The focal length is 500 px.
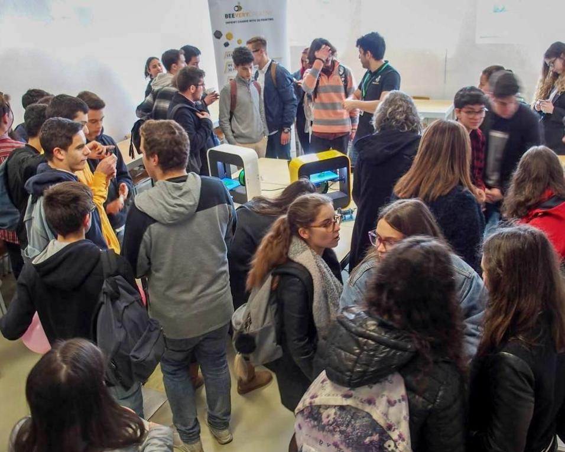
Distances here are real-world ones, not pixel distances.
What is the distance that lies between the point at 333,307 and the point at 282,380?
39 centimetres

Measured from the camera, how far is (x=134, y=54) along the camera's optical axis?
5.22 m

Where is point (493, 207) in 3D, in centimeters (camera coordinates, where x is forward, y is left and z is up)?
(270, -114, 10)

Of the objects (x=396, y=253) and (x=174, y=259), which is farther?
(x=174, y=259)

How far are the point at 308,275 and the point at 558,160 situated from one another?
4.02 feet

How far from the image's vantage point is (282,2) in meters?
5.69

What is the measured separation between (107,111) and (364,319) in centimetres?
460

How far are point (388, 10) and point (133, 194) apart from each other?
427 centimetres

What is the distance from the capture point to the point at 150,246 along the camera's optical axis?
1.89 meters

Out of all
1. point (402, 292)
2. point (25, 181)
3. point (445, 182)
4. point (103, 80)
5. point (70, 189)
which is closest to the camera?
point (402, 292)

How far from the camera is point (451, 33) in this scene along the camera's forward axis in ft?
18.7

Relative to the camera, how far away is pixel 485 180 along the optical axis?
278 centimetres

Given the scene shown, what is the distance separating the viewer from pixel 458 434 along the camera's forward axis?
112 cm

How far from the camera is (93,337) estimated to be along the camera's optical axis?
178 cm

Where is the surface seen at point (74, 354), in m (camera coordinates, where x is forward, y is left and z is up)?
(1.11, 0.46, -0.29)

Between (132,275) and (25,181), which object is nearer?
(132,275)

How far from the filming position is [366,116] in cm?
403

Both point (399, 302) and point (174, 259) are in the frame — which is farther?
point (174, 259)

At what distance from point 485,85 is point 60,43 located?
11.8 feet

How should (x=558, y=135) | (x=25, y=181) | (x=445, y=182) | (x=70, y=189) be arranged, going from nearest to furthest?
(x=70, y=189)
(x=445, y=182)
(x=25, y=181)
(x=558, y=135)

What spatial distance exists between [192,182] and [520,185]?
1.36 meters

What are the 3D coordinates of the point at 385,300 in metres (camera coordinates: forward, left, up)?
(1.08, -0.22, -0.16)

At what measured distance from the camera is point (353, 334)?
107cm
